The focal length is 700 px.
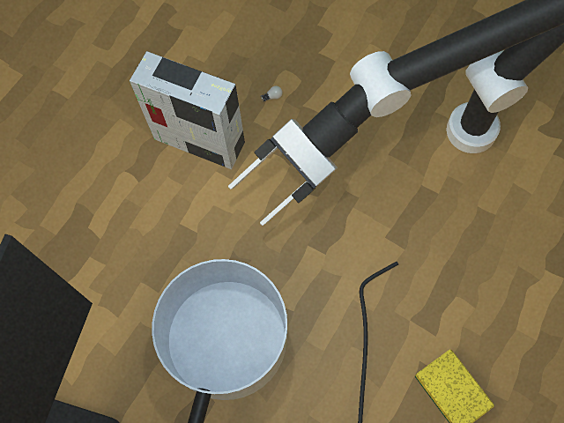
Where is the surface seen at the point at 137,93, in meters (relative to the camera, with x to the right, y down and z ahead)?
(-0.229, -0.187, 1.114)

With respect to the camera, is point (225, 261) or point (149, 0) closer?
point (225, 261)

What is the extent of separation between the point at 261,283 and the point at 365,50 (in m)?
0.509

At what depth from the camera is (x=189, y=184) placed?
1239 mm

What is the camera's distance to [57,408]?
1.099 meters

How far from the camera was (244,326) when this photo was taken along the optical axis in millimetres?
1144

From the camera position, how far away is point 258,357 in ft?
3.693

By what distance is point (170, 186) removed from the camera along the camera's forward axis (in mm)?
1238

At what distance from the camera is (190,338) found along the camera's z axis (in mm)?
1139

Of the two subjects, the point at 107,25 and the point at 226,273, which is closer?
the point at 226,273

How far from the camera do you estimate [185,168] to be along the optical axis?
1.250 m

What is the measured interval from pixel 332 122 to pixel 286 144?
8.2 cm

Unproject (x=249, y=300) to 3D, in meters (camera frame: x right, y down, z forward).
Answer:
(-0.053, 0.147, 1.158)

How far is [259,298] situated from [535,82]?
0.647 metres

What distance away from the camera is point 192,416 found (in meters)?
0.984

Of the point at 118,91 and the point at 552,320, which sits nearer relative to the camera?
the point at 552,320

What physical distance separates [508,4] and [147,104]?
2.383 ft
